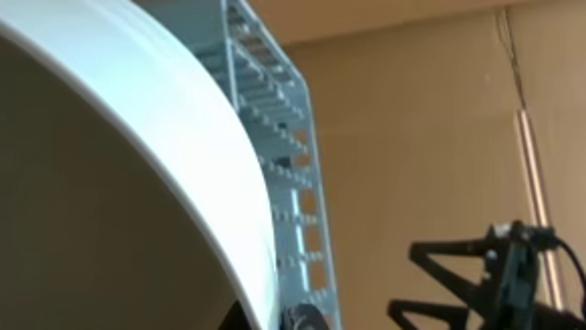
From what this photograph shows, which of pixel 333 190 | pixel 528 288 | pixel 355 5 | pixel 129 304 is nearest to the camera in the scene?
pixel 129 304

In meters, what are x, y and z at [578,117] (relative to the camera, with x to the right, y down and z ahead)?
(0.494, -0.084, 1.140)

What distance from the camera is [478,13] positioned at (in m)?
1.196

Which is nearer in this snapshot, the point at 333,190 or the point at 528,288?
the point at 528,288

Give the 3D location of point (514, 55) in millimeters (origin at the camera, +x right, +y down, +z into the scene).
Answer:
(399, -199, 1176)

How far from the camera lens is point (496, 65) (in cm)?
117.9

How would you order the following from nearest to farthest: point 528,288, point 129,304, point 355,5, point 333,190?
point 129,304
point 528,288
point 355,5
point 333,190

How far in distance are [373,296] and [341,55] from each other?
17.45 inches

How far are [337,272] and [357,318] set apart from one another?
8.4 cm

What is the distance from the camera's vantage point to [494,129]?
1161 millimetres

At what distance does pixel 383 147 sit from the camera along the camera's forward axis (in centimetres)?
119.1

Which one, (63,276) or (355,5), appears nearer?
(63,276)

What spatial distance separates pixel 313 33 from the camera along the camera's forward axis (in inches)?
45.84

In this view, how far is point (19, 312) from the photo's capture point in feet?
0.460

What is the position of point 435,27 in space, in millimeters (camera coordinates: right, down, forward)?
(266, -259, 1212)

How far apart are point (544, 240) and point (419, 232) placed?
583mm

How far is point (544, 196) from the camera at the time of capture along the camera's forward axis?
44.48 inches

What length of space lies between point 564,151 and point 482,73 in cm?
19.5

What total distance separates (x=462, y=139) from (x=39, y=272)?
3.580ft

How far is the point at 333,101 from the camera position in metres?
1.222

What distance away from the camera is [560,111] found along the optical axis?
1147 mm

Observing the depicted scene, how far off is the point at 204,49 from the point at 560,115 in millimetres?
787
